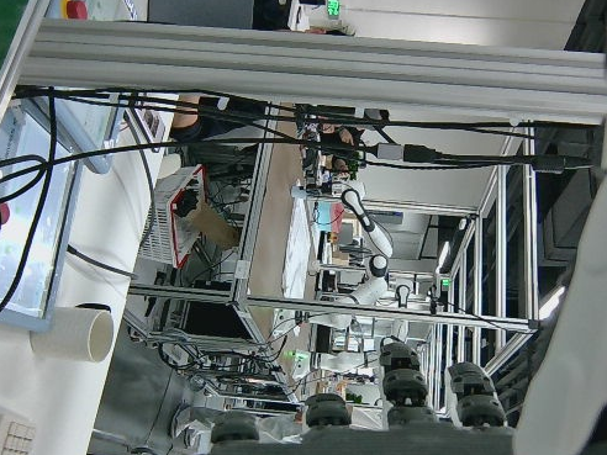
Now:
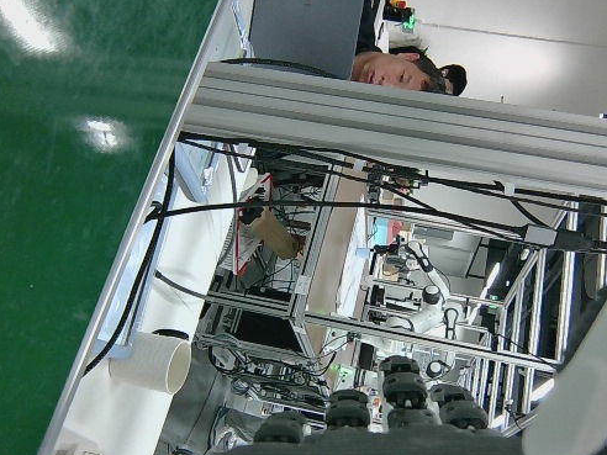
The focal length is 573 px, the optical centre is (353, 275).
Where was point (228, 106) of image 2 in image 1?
[95, 59]
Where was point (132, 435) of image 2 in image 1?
[65, 411]
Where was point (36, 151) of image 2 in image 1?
out of view
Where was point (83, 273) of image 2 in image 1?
out of view
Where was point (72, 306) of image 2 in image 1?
out of view
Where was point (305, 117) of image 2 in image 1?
[167, 63]
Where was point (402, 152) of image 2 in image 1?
[259, 87]
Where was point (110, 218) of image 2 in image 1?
out of view
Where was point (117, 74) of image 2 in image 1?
out of view
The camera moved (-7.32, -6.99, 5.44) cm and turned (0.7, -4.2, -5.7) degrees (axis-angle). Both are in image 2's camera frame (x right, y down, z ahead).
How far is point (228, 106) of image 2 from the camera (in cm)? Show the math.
In image 1: (95, 59)
Lens distortion: small
Corrected for the turn = (95, 59) rotated by (-0.7, 4.2, 5.7) degrees = (166, 51)
Parallax in x = 166 - 228 = -62 px
Pixels from centre = 166 - 353 = -187 px
Depth = (focal length · move right - pixels from centre · move ahead) / parallax = (573 · (-7.32) - (-187) · 5.44) / (-62) = (-4194.36 - (-1017.28)) / (-62) = -3177.08 / (-62) = 51.2 cm
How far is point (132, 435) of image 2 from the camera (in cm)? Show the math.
In image 1: (65, 411)
Lens distortion: small
Corrected for the turn = (65, 411) rotated by (-0.7, 4.2, 5.7) degrees = (103, 387)
Parallax in y = 387 - 435 = -48 px
Pixels from centre = 387 - 275 = 112 px
Depth = (focal length · move down - pixels from centre · move ahead) / parallax = (573 · (-6.99) - 112 · 5.44) / (-48) = (-4005.27 - 609.28) / (-48) = -4614.55 / (-48) = 96.1 cm
